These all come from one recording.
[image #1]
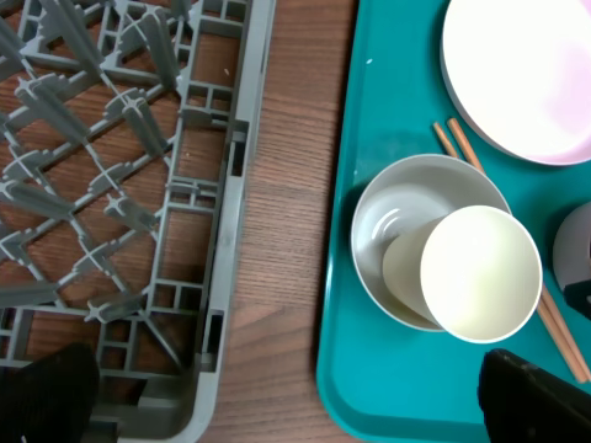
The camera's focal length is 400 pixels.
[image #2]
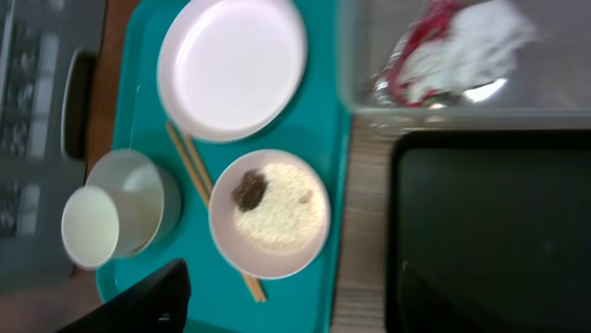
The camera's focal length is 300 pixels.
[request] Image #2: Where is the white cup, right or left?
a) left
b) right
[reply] a) left
